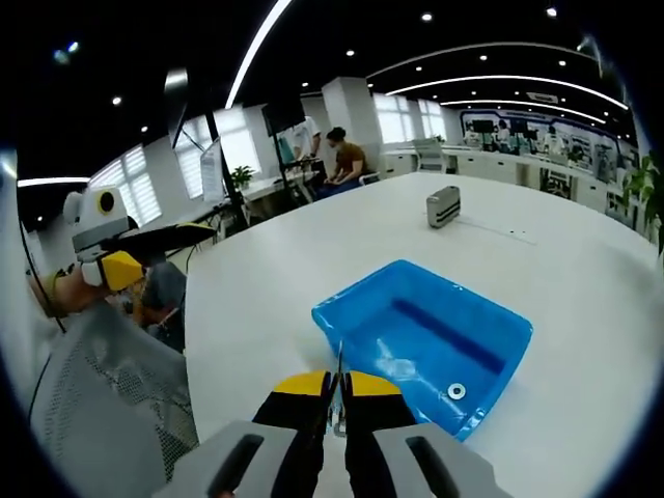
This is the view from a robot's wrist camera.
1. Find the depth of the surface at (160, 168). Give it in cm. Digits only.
282.4
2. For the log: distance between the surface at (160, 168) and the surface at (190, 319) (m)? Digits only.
4.368
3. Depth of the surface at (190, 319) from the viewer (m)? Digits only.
0.308
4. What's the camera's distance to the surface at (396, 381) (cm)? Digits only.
16.5
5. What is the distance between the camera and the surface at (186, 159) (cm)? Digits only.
305.2
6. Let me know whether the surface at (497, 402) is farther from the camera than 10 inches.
no
